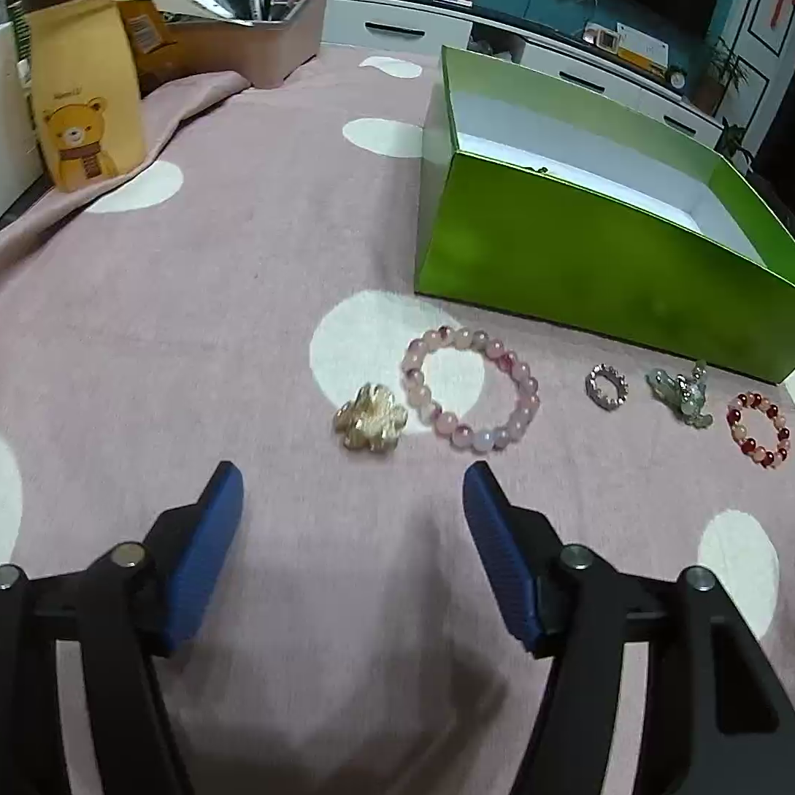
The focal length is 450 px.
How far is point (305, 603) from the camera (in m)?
0.119
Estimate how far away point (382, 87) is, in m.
0.387
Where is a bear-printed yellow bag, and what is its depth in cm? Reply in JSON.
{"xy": [82, 88], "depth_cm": 18.7}
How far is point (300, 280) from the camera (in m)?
0.201
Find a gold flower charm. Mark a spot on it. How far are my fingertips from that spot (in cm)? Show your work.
Where the fingertips would meet: pixel (349, 470), depth ≈ 13.1 cm
Gold flower charm: pixel (369, 428), depth ≈ 14.7 cm
Forward = object depth - fingertip depth = 14.7 - 13.1 = 1.6 cm
Right of the fingertips ≈ 0.7 cm
Down from the fingertips ≈ -1.0 cm
Total distance = √(forward² + right² + down²) = √(1.6² + 0.7² + (-1.0)²) = 2.0 cm
